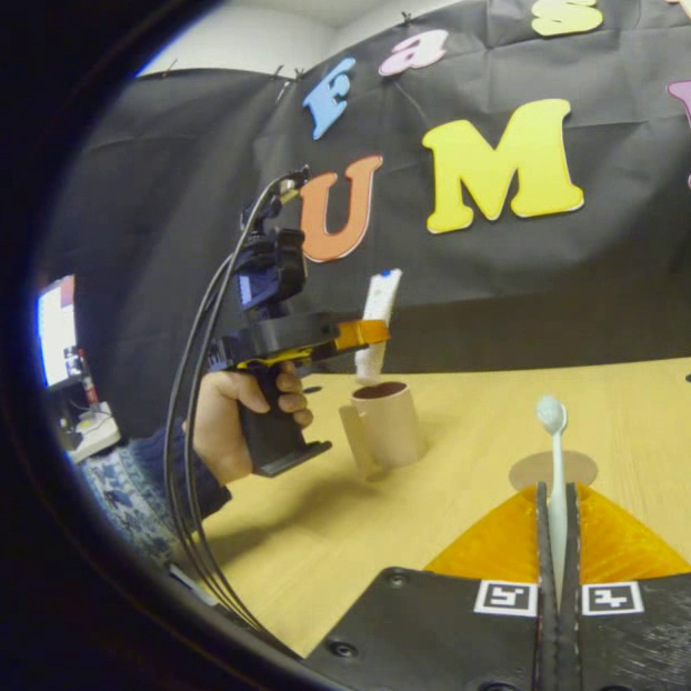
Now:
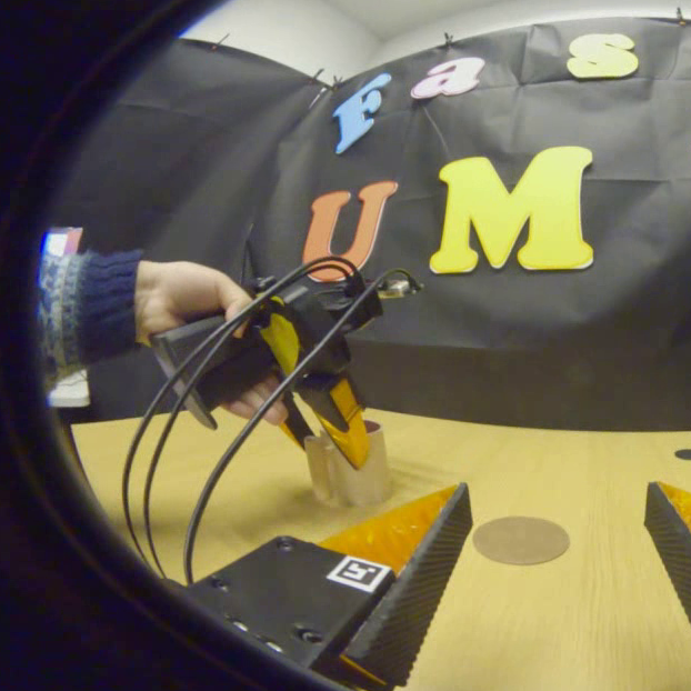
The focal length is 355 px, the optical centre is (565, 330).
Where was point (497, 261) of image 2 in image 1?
[492, 214]
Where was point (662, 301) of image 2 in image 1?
[656, 234]
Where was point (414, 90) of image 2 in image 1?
[382, 68]
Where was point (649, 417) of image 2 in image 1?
[658, 346]
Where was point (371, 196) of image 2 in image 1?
[358, 172]
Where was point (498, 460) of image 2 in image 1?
[520, 402]
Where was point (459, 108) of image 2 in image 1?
[430, 78]
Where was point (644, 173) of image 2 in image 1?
[623, 117]
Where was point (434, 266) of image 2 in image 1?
[432, 226]
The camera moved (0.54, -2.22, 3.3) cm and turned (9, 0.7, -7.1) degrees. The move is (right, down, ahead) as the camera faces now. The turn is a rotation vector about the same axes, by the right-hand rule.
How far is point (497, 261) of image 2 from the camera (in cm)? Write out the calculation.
Match in image 1: (492, 214)
Lens distortion: too large to triangulate
Depth ≈ 72.3 cm
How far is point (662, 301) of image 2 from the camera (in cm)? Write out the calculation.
Match in image 1: (656, 234)
Lens distortion: too large to triangulate
Depth ≈ 64.3 cm
